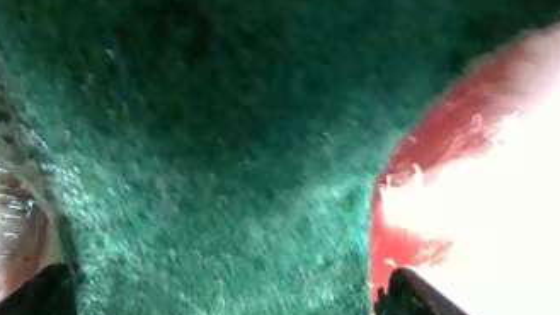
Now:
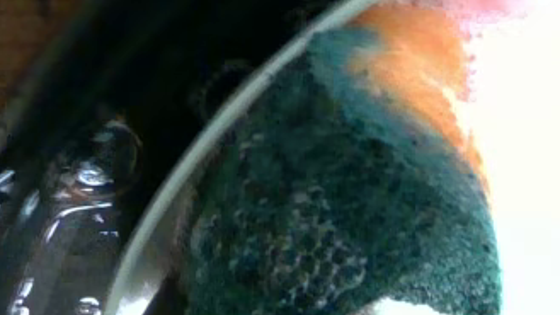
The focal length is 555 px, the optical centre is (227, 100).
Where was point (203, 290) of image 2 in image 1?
moved
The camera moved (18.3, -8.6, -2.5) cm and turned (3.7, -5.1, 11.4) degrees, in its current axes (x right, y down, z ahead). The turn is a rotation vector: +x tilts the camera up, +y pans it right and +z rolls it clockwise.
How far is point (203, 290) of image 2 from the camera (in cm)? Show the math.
Same point in image 1: it moved, so can't triangulate
Depth by eye ≈ 7.4 cm
